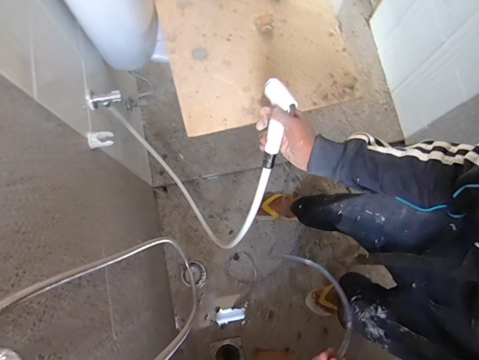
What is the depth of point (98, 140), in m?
0.666
